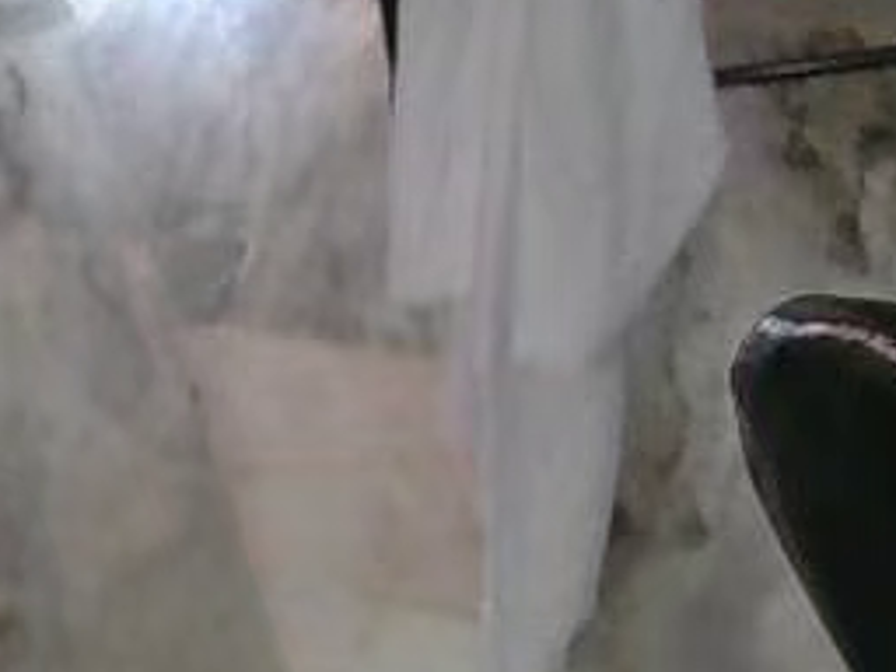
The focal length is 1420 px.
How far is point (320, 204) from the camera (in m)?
1.220
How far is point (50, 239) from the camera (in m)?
1.253
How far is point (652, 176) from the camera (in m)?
0.531
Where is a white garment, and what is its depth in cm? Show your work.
Pixel: (554, 169)
Edge pixels: (400, 73), (708, 73)
Apparent span = 708 − 400 = 308 px
True span ≈ 11.1 cm
Distance = focal length × true span ÷ apparent span = 1420 × 11.1 ÷ 308 = 51.2 cm
